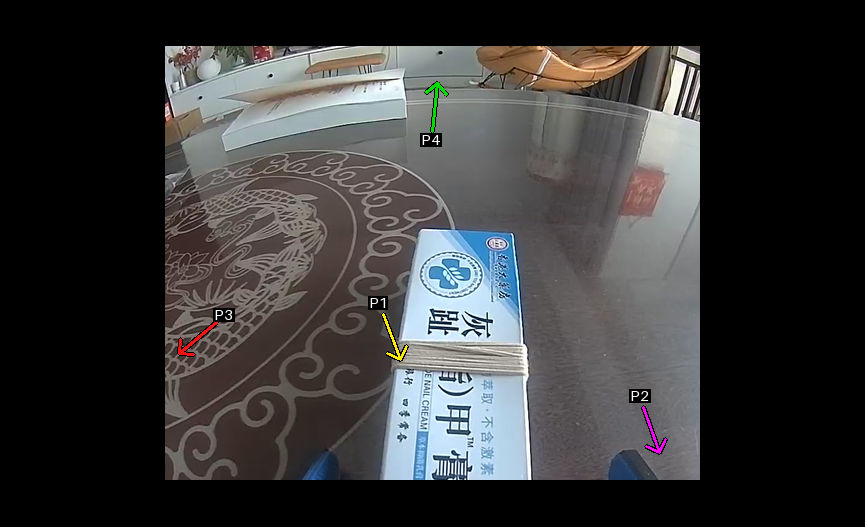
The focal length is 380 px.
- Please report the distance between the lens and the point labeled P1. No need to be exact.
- 5 inches.
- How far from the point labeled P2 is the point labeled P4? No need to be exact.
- 111 inches.
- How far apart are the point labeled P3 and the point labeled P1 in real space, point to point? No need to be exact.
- 5 inches.
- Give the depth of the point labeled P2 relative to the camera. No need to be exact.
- 4 inches.
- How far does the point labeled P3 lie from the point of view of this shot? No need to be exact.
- 6 inches.
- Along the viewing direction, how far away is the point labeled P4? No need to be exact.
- 100 inches.
